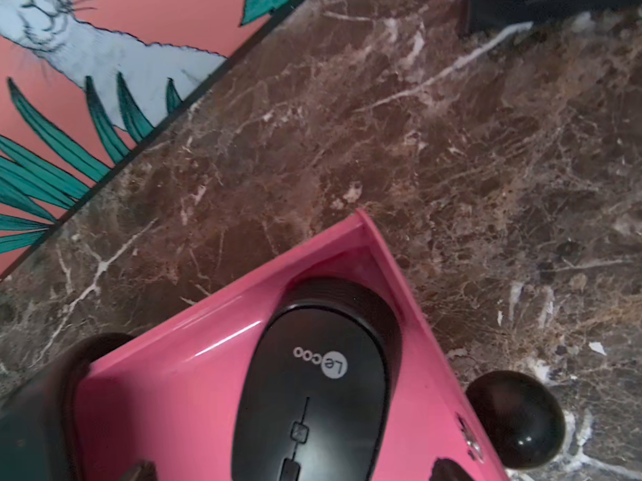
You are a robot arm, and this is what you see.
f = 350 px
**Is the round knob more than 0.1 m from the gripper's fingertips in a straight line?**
No.

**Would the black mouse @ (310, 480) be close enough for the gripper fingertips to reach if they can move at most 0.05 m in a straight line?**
Yes.

